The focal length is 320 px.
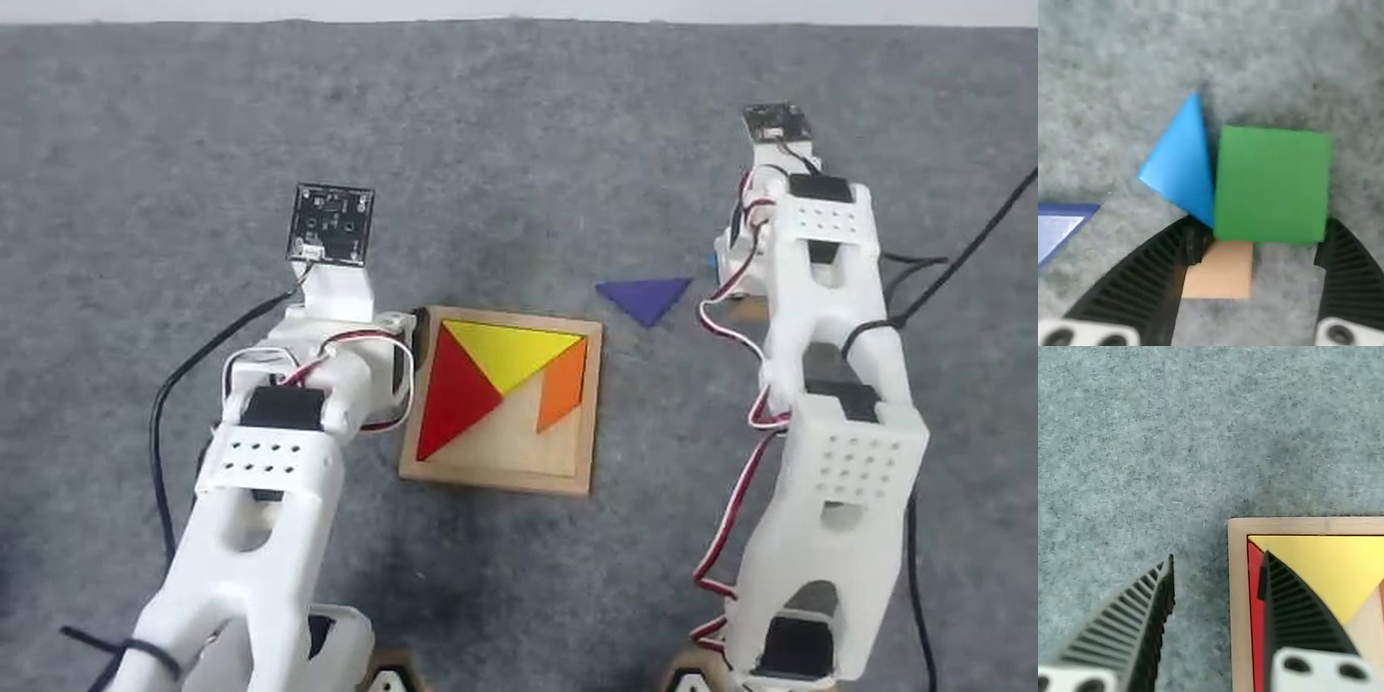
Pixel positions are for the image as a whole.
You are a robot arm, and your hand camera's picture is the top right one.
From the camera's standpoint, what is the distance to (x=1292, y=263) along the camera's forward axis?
122 mm

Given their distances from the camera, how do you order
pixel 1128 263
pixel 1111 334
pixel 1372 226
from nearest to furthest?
pixel 1111 334
pixel 1128 263
pixel 1372 226

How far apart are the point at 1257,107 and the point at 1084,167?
6.3cm

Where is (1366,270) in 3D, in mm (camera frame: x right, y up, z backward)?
(45, -28, -93)

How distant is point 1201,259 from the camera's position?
0.113 meters

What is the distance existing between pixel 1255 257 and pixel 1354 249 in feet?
0.119

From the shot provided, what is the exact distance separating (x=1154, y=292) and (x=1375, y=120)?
3.44 inches

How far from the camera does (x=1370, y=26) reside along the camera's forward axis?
0.324 ft

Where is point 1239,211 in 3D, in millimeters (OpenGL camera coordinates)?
(9, -12, -100)

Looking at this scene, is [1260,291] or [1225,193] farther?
[1260,291]

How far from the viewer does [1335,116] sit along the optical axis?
0.349 ft

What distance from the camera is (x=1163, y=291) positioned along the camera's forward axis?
0.090 meters

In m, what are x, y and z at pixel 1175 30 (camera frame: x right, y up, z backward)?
(-0.011, 0.044, -0.102)

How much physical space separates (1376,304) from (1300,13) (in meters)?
0.086

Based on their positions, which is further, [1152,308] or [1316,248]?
[1316,248]

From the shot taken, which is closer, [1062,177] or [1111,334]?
[1111,334]

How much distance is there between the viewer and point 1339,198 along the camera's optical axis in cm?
11.4

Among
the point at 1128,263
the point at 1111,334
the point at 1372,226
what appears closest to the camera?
the point at 1111,334

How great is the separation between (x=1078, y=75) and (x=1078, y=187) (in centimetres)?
3.8

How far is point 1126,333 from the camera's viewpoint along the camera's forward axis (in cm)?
7.3

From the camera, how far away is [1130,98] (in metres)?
0.108

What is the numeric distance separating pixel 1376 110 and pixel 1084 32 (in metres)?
0.097

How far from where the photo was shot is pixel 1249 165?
98 mm
